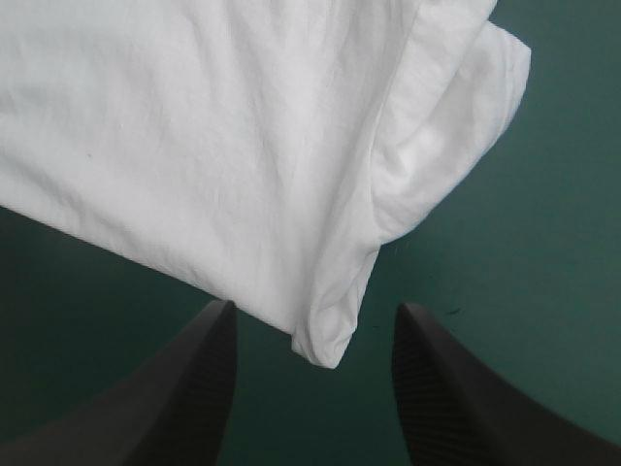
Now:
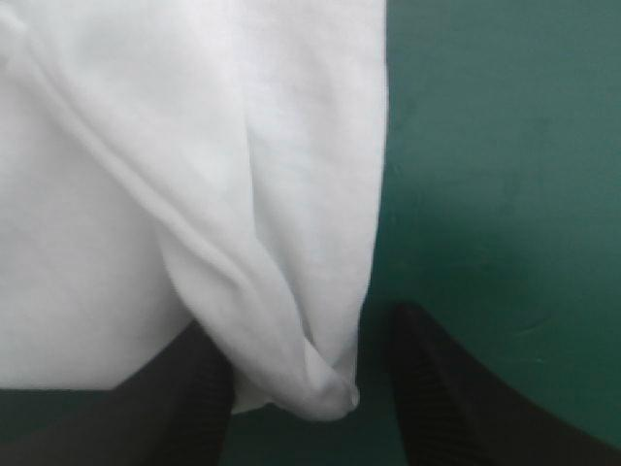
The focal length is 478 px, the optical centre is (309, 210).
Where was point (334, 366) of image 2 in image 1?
[360, 301]
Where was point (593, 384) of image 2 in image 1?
[471, 344]
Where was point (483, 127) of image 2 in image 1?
[433, 220]
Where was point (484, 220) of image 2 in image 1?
[430, 257]
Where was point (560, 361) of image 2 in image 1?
[456, 328]
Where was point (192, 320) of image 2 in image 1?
on the gripper
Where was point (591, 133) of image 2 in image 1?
[474, 230]
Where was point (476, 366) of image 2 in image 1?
on the gripper
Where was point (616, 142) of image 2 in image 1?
[483, 236]
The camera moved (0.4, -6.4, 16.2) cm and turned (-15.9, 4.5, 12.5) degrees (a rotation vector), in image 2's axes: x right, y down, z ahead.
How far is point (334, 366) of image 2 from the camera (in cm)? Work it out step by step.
Same point in image 1: (360, 301)
Lens distortion: small
Without the rotation = (360, 301) rotated by (15.9, -4.5, -12.5) degrees = (326, 159)
Disparity in y = 159 - 366 = -207 px
Pixels from centre = 159 - 210 = -51 px
Depth = (focal length * move down - pixels from centre * move ahead) / disparity = (478 * (-6.4) - (-51) * 16.2) / (-207) = (-3059.2 - (-826.2)) / (-207) = -2233 / (-207) = 10.8 cm
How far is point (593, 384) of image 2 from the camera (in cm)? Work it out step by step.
Same point in image 1: (471, 344)
Lens distortion: small
Without the rotation = (471, 344) rotated by (15.9, -4.5, -12.5) degrees = (436, 176)
Disparity in y = 176 - 384 = -208 px
Pixels from centre = 176 - 210 = -34 px
Depth = (focal length * move down - pixels from centre * move ahead) / disparity = (478 * (-6.4) - (-34) * 16.2) / (-208) = (-3059.2 - (-550.8)) / (-208) = -2508.4 / (-208) = 12.1 cm
